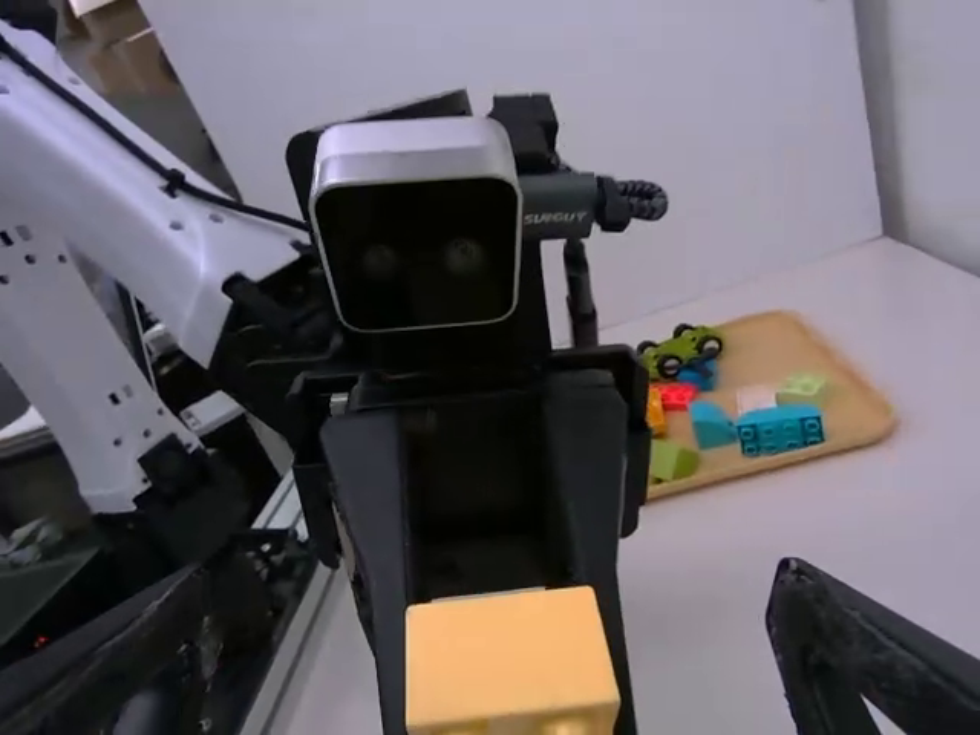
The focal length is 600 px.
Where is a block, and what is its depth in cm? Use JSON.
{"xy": [512, 651], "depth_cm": 9.1}
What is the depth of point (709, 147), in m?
0.752
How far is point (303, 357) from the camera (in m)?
0.251
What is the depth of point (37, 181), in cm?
26.5
